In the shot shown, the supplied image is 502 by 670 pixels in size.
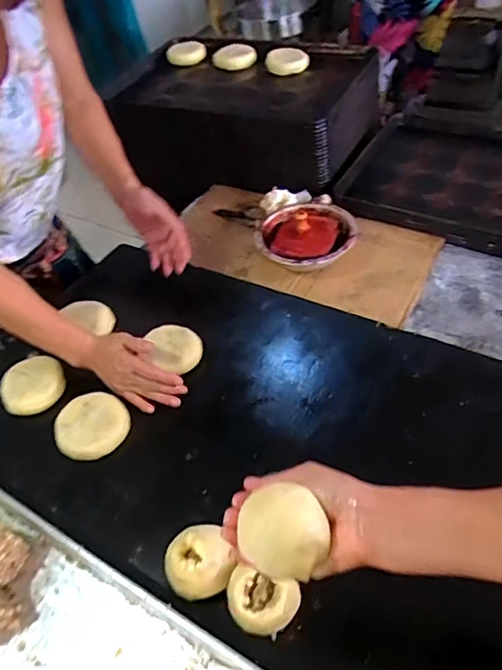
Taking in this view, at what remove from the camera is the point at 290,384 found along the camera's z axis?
77.1 centimetres

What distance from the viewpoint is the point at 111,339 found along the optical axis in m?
0.76

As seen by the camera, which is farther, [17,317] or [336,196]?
[336,196]

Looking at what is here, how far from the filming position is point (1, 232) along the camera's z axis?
0.86 meters

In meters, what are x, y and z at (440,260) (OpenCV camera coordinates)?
(0.355, -0.141, 0.946)

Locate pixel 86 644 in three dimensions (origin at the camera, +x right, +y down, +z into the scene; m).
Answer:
(-0.184, 0.346, 0.563)

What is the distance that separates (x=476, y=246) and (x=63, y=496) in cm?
82.9

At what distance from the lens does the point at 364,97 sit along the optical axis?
1.25m

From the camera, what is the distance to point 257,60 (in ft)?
4.15

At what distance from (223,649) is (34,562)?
27.5cm

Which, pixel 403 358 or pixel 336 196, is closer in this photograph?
pixel 403 358

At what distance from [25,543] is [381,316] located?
2.034 feet

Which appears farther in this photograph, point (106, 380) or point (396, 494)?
point (106, 380)

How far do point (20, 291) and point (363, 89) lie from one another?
94.8cm

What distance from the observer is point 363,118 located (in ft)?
4.30

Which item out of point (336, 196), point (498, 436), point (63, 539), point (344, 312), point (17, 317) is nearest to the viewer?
point (63, 539)

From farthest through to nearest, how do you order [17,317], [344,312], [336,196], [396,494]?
[336,196]
[344,312]
[17,317]
[396,494]

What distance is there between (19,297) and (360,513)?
58.8 cm

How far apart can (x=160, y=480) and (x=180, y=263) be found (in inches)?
15.16

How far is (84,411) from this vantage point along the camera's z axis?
743 millimetres

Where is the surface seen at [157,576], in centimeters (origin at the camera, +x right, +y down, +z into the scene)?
(-11.2, 29.1, 60.7)

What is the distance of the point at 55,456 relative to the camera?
2.413 ft

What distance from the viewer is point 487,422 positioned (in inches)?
27.07
